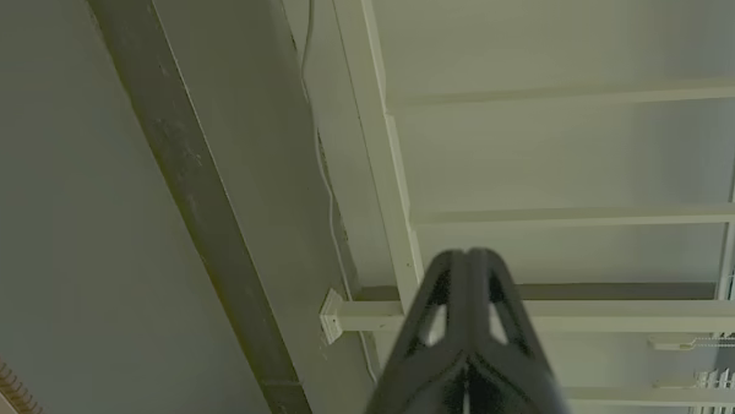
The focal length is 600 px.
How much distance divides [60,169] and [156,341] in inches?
9.28

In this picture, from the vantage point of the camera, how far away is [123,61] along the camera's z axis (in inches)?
27.30

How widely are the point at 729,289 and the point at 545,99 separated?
51.4cm

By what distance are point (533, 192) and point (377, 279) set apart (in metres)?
0.358

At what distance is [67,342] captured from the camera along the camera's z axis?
617mm

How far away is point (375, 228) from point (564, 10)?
1.687 ft

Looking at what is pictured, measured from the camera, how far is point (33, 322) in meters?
0.579

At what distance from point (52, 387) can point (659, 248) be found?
950mm

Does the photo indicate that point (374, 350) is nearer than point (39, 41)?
No

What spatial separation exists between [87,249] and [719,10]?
35.89 inches

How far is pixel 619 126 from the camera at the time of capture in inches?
38.97

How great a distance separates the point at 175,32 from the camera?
26.95 inches

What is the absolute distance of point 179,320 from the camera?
78.3 centimetres

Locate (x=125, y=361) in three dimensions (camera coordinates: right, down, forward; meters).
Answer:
(-0.268, 0.173, 0.688)

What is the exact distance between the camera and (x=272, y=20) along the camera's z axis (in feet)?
3.018

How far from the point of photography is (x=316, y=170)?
3.450ft

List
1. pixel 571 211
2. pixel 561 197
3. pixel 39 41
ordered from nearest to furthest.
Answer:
1. pixel 39 41
2. pixel 571 211
3. pixel 561 197

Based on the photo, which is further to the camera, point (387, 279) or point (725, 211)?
point (387, 279)

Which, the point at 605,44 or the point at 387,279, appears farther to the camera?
the point at 387,279

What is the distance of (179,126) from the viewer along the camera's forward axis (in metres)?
0.726

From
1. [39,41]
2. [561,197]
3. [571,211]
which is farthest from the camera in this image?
[561,197]

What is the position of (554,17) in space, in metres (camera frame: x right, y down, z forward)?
(0.294, -0.300, 0.924)

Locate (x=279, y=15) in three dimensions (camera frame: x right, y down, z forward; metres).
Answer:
(-0.132, -0.293, 0.946)
